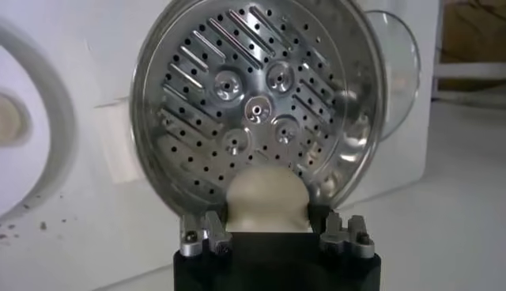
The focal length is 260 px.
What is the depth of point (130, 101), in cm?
23.1
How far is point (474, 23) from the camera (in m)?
1.55
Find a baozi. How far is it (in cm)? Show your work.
Location: (268, 198)
Edges: (226, 198), (308, 198)
Size in the image = 308 - 226 = 82 px
True size ≈ 7.4 cm
Depth = focal length × true size / size in the image = 260 × 7.4 / 82 = 23.5 cm
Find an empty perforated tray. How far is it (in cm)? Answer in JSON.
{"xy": [257, 103], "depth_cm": 33.9}
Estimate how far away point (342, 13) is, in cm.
29.0
